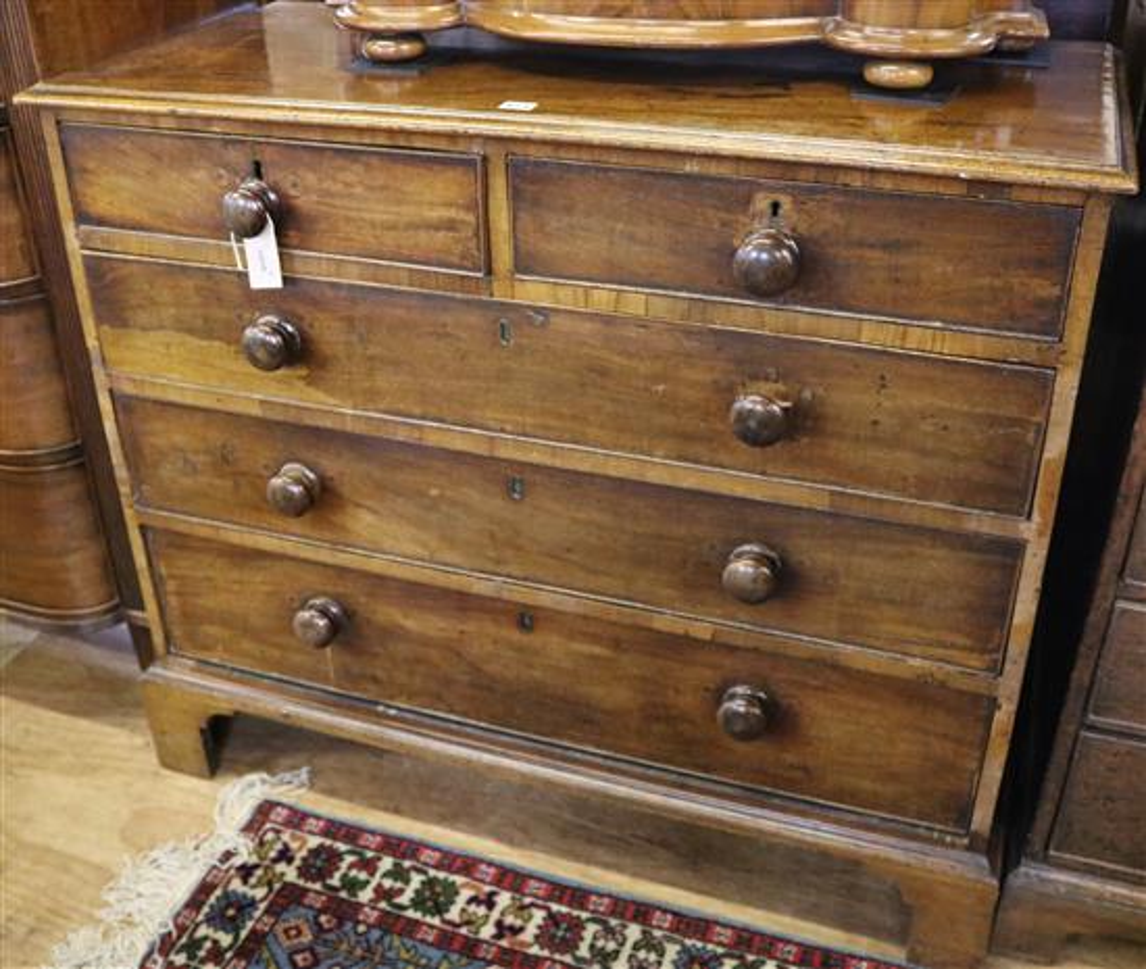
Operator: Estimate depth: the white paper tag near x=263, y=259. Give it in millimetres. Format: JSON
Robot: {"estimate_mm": 1983}
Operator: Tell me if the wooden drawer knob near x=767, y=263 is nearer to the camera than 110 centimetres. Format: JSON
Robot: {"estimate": false}
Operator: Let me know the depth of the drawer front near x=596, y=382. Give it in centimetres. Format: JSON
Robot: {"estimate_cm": 193.5}
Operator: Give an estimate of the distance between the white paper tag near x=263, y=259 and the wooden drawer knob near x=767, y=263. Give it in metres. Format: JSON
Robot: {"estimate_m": 0.518}
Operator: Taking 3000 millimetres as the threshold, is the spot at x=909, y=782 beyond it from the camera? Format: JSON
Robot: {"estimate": false}
